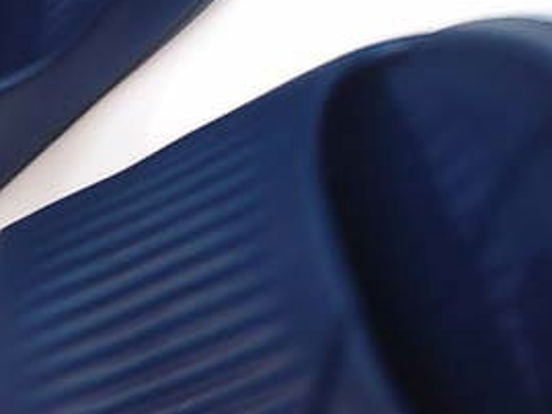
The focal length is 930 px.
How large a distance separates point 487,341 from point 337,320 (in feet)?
0.096

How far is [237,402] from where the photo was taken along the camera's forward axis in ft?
0.580

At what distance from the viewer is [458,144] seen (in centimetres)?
18.5

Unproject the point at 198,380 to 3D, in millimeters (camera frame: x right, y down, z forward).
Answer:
(-15, 33, 181)

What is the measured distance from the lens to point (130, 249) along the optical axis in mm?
198

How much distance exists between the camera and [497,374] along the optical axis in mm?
174

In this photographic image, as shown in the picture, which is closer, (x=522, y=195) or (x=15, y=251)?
(x=522, y=195)

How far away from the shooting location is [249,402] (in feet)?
0.576

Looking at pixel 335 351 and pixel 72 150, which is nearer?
pixel 335 351

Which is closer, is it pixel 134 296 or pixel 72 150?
pixel 134 296

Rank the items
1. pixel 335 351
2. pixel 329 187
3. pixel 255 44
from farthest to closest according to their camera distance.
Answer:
1. pixel 255 44
2. pixel 329 187
3. pixel 335 351

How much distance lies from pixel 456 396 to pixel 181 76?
161 millimetres

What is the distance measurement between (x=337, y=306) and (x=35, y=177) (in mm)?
230

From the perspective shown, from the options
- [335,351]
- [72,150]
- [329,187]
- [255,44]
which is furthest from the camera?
[72,150]

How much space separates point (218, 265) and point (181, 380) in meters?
0.023

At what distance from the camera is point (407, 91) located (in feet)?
0.634

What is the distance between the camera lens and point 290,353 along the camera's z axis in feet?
0.571

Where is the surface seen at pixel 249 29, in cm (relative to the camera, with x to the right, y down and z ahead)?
(-0.8, -5.4, 28.0)

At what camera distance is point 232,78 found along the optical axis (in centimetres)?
28.3

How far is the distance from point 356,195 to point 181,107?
0.119 meters

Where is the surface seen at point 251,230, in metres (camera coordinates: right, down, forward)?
(-0.005, 0.005, 0.185)

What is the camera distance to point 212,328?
183mm

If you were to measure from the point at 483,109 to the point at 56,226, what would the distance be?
0.100m
